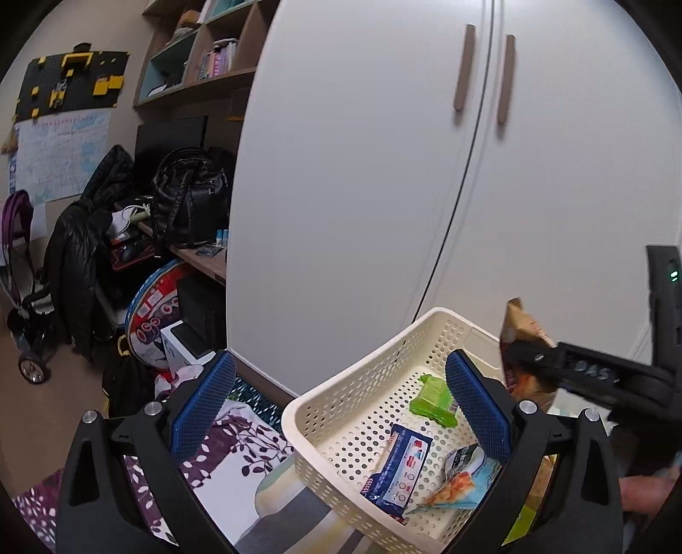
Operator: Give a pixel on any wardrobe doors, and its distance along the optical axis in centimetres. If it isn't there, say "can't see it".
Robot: <384, 171>, 37.5 centimeters
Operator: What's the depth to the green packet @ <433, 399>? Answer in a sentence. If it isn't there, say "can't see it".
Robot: Measured from the camera, the green packet @ <433, 399> is 30.1 centimeters away.
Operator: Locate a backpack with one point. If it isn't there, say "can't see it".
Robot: <188, 196>
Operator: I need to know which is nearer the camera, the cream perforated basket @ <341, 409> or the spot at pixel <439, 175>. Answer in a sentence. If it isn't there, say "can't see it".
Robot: Weighing the cream perforated basket @ <341, 409> against the spot at pixel <439, 175> for camera distance, the nearer is the cream perforated basket @ <341, 409>.
